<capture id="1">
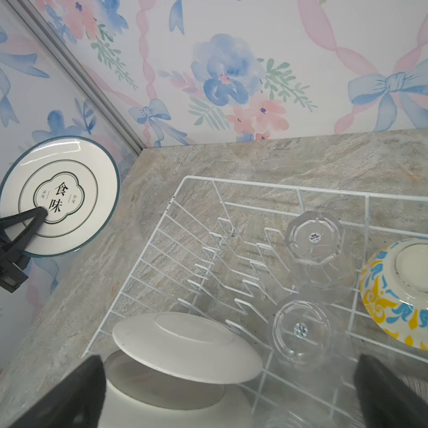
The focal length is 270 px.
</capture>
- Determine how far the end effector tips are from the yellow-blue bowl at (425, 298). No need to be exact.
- 25cm
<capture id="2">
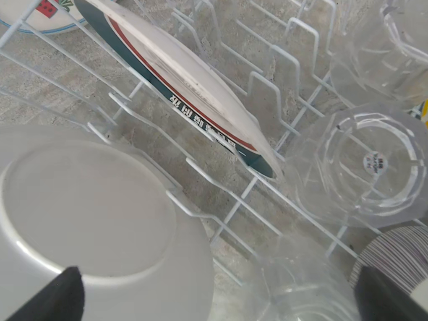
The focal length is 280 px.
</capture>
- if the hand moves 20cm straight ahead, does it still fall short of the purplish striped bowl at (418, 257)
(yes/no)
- No
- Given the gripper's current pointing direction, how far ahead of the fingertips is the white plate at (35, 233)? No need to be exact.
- 4cm
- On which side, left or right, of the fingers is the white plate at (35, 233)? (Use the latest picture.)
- Left
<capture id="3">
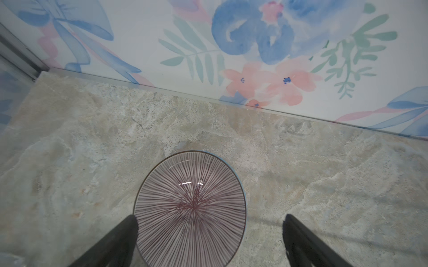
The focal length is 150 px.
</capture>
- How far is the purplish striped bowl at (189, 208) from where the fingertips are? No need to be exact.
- 10cm
